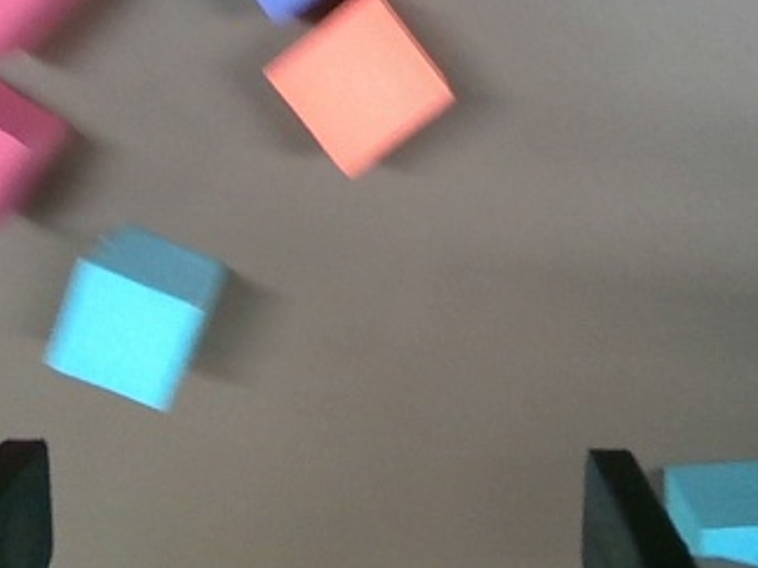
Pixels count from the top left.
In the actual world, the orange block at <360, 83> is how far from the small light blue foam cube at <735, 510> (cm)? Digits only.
29.7
